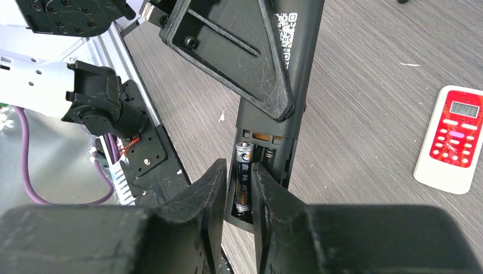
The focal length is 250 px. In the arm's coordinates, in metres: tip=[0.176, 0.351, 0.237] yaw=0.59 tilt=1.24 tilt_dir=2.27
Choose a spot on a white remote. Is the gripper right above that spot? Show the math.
White remote: pixel (453, 140)
Where the gripper would land: (237, 165)
Offset right in the image ≈ 0.207 m
Offset up in the image ≈ 0.063 m
Image right, in the arm's axes = (cos(yaw), sin(yaw)) = (cos(0.59), sin(0.59)) = (0.831, 0.556)
Image up, in the arm's axes = (-sin(yaw), cos(yaw)) = (-0.556, 0.831)
Move = offset right × image right + offset up × image up = 0.207 × (0.831, 0.556) + 0.063 × (-0.556, 0.831) = (0.137, 0.167) m
Goal = tip + move = (0.176, 0.351) + (0.137, 0.167) = (0.313, 0.518) m
Distance to move = √(0.137² + 0.167²) = 0.216 m
Lined up (within 0.02 m)? 0.216 ≥ 0.02, so no
